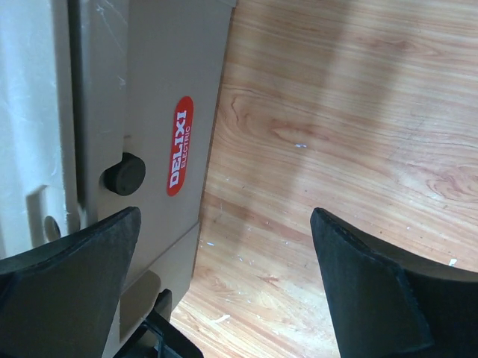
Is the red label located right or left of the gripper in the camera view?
left

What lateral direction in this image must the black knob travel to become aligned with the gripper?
right

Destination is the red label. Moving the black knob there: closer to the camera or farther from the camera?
farther

